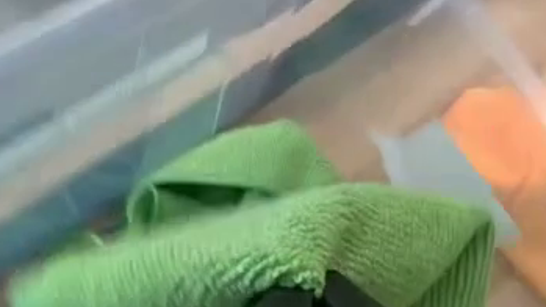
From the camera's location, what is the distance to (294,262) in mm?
93

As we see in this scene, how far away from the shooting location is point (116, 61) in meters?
0.159

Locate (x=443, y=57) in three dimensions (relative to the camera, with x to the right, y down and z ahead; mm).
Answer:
(118, -66, 361)

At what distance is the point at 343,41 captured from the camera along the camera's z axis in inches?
13.38

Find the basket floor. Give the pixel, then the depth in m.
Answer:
(354, 122), 0.325 m

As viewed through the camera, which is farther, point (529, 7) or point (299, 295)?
point (529, 7)

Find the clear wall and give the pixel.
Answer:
[517,157]

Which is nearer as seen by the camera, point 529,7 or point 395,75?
point 395,75

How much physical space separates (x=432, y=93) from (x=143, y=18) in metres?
0.245

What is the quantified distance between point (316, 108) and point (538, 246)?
16.8cm

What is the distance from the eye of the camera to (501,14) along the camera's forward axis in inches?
15.34

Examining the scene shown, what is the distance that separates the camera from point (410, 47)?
14.00 inches

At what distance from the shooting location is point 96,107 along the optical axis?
0.170m

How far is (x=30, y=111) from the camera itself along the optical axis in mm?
148

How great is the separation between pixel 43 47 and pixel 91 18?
0.015m

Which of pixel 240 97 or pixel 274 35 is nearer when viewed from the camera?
pixel 274 35

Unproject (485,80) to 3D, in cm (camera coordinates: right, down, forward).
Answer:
(15.0, -5.1, 36.5)

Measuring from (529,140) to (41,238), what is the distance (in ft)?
0.948

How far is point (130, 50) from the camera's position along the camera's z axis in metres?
0.160
